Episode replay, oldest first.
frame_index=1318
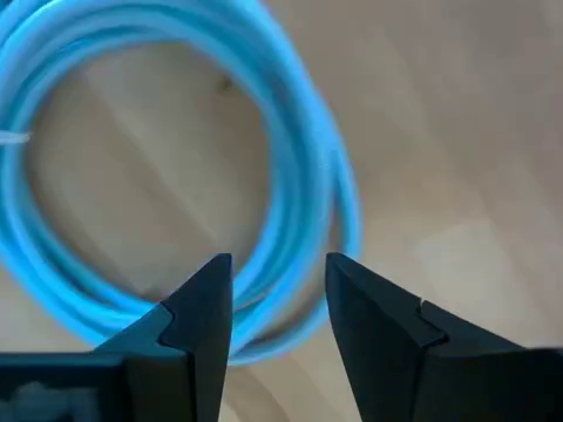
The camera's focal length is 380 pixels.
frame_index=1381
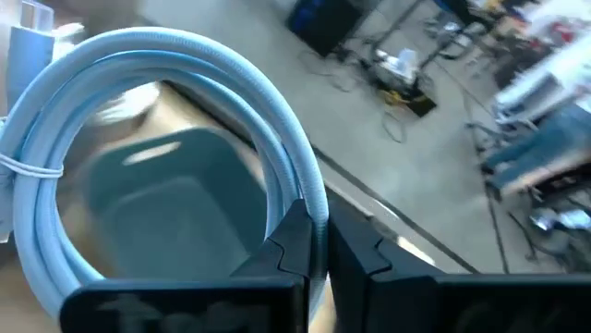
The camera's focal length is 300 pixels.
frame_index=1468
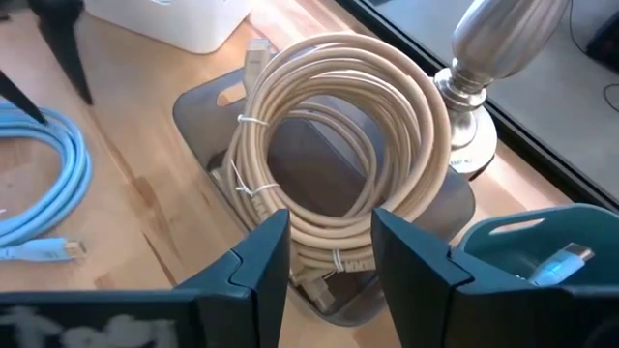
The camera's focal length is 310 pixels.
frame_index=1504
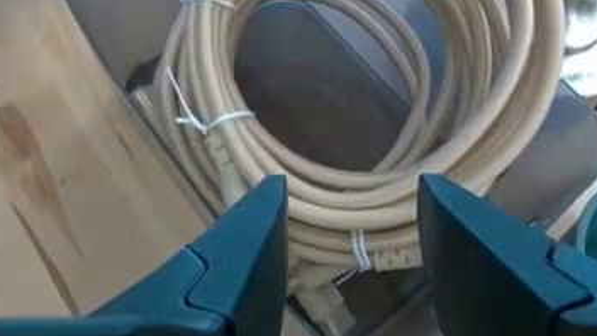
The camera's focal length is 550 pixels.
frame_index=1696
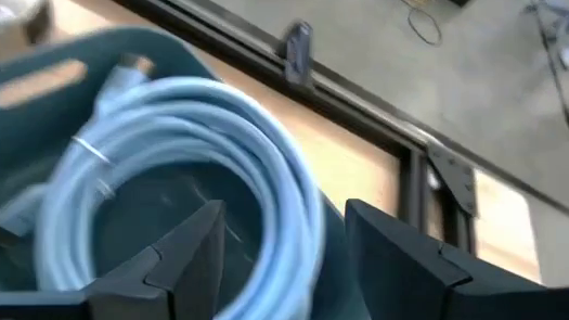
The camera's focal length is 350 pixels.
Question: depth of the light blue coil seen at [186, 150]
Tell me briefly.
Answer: Around 0.191 m.

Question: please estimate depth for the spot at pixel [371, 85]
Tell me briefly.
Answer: 1.954 m.

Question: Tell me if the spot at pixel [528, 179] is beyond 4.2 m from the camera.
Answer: no

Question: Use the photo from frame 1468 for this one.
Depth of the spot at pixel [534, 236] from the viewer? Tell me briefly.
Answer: That's 0.249 m.

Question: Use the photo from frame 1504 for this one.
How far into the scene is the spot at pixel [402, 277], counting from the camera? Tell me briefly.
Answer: 0.257 m.

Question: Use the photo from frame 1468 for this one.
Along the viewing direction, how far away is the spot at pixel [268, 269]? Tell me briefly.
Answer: The spot at pixel [268, 269] sits about 0.067 m away.

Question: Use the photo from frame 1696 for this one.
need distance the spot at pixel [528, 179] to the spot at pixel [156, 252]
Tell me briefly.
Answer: It comes to 2.661 m.

